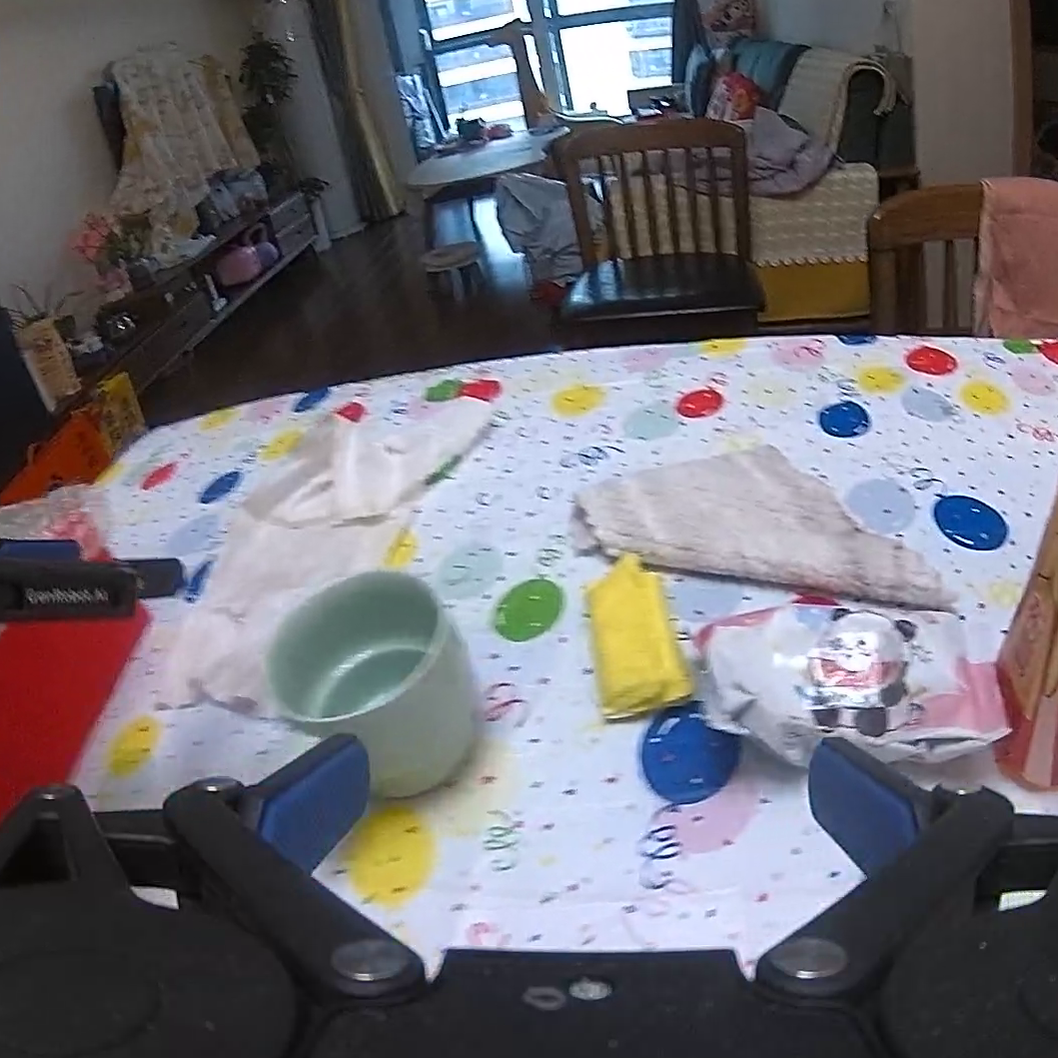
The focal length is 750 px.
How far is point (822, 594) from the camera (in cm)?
37.6
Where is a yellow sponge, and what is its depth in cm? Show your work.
Pixel: (638, 658)
Endpoints: (592, 646), (671, 622)
Apparent span = sqrt((671 - 592)**2 + (646 - 622)**2) = 83 px
True span ~ 3.9 cm
Depth = focal length * true span / apparent span = 750 * 3.9 / 83 = 35.2 cm
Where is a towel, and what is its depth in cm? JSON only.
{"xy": [1027, 275], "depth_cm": 85.7}
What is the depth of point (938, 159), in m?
1.620
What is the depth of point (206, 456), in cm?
62.7
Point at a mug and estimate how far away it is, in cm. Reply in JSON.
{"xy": [367, 658], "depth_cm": 34.2}
